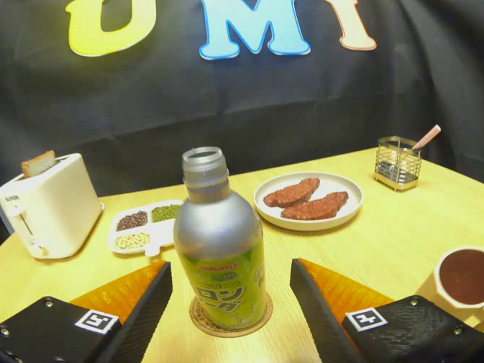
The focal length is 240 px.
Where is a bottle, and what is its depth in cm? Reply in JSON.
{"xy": [217, 223], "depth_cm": 13.2}
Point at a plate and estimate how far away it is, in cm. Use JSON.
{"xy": [332, 183], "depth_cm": 46.6}
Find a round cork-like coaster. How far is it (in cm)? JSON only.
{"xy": [198, 316], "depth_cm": 20.2}
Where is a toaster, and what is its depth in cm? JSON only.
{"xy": [48, 201], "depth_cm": 27.9}
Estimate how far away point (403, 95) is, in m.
0.760
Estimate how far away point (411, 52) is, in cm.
66.9
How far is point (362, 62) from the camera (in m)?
0.681
